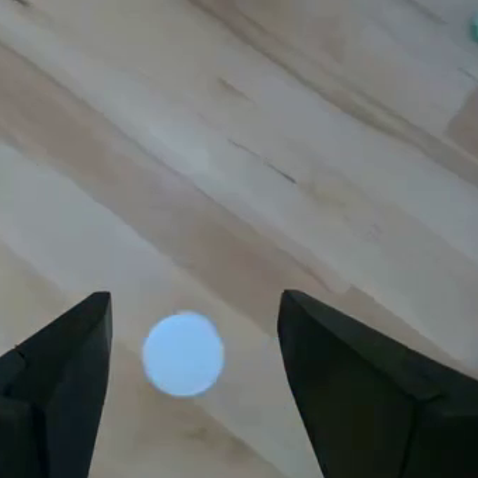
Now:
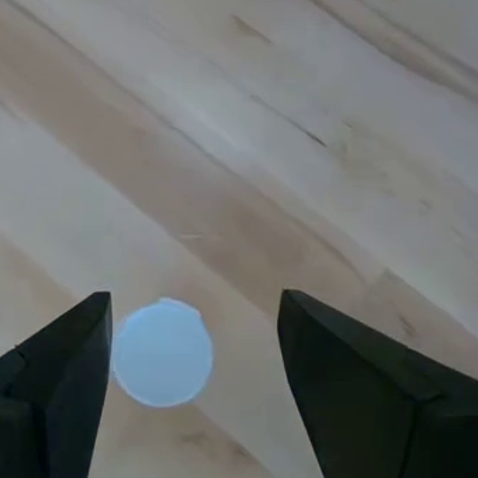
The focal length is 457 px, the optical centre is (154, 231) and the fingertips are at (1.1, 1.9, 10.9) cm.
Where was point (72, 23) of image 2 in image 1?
[83, 82]
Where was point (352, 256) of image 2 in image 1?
[321, 273]
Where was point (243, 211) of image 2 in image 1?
[230, 238]
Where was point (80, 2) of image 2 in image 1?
[89, 64]
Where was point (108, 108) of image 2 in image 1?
[114, 153]
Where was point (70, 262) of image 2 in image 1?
[83, 280]
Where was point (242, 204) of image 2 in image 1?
[228, 232]
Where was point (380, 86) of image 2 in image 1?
[338, 134]
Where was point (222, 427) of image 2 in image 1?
[224, 425]
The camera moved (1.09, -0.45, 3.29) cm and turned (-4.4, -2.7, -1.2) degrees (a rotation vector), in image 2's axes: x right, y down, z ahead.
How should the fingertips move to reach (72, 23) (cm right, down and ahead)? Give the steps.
Same point in image 1: (83, 82)
Lens distortion: small
With the camera's turn undone = (83, 82) rotated by (4.4, 2.7, 1.2) degrees = (107, 42)
Disparity in x = 107 - 72 = 35 px
Pixels from centre = 107 - 154 = -47 px
Depth = (focal length · move right - pixels from centre · move ahead) / disparity = (457 · 1.09 - (-47) · 3.29) / 35 = (498.13 - (-154.63)) / 35 = 652.76 / 35 = 18.7 cm
Right of the camera = (x - centre x) · depth / focal length = (72 - 154) · 18.7 / 457 = -3.4 cm
Down from the camera = (y - centre y) · depth / focal length = (23 - 231) · 18.7 / 457 = -8.5 cm
Offset = (right, down, depth) - fingertips = (-3.4, -8.5, 18.7) - (1.1, 1.9, 10.9) = (-4.5, -10.4, 7.8) cm
Between the fingers? no
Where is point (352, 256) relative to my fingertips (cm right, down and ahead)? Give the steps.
Same point in image 1: (321, 273)
Lens distortion: small
With the camera's turn undone = (321, 273) rotated by (4.4, 2.7, 1.2) degrees = (344, 242)
Disparity in y = 242 - 256 = -14 px
Pixels from centre = 242 - 231 = 11 px
Depth = (focal length · move down - pixels from centre · move ahead) / disparity = (457 · (-0.45) - 11 · 3.29) / (-14) = (-205.65 - 36.19) / (-14) = -241.84 / (-14) = 17.3 cm
Right of the camera = (x - centre x) · depth / focal length = (352 - 154) · 17.3 / 457 = 7.5 cm
Down from the camera = (y - centre y) · depth / focal length = (256 - 231) · 17.3 / 457 = 0.9 cm
Offset = (right, down, depth) - fingertips = (7.5, 0.9, 17.3) - (1.1, 1.9, 10.9) = (6.4, -1.0, 6.4) cm
Between the fingers? no
